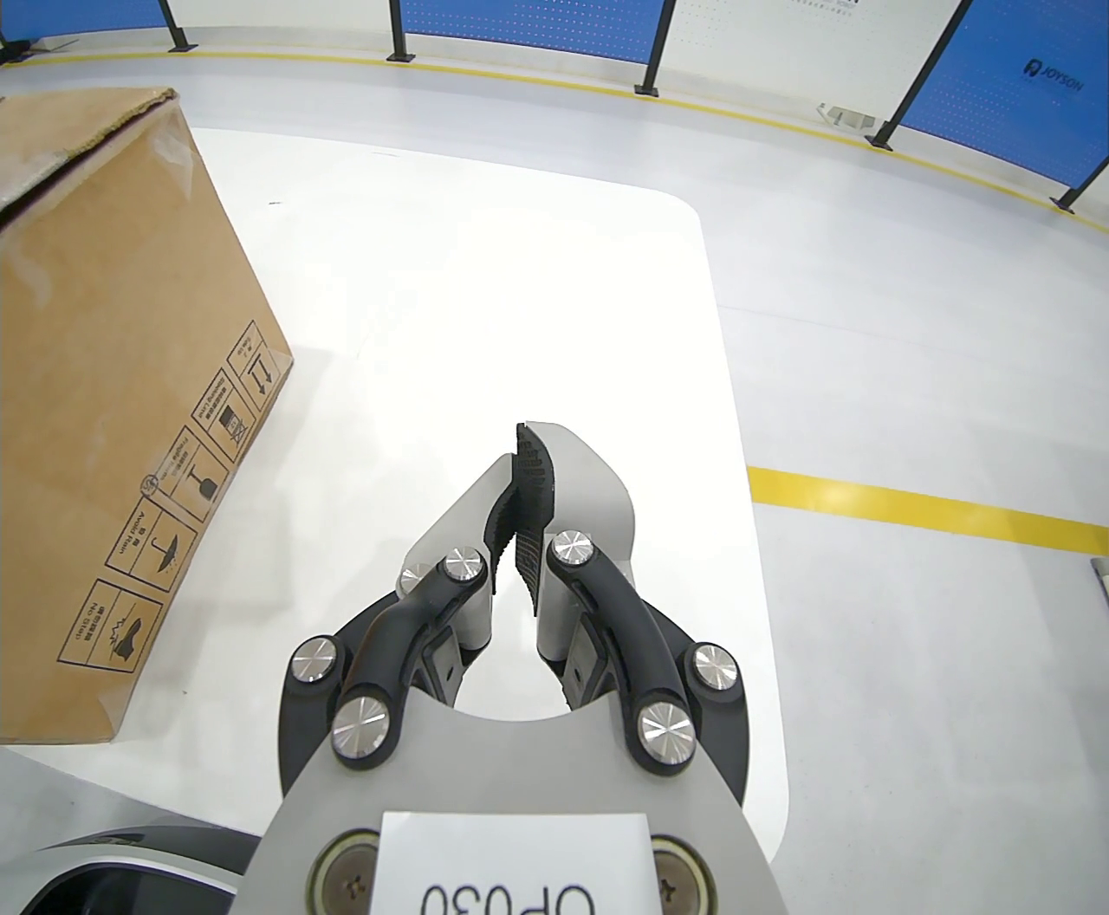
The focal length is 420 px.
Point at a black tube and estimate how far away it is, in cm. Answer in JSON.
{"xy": [887, 128], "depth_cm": 214.0}
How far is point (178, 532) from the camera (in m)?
0.211
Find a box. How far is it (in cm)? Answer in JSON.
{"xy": [144, 351], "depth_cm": 17.3}
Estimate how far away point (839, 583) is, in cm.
87.6
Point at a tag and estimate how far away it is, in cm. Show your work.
Location: (437, 862)
Edge pixels: (377, 863), (653, 863)
Apparent span = 653 - 377 = 276 px
Actual span ≈ 3.2 cm
Distance from the camera = focal length × actual span / apparent span = 420 × 3.2 / 276 = 4.9 cm
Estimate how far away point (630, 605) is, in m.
0.075
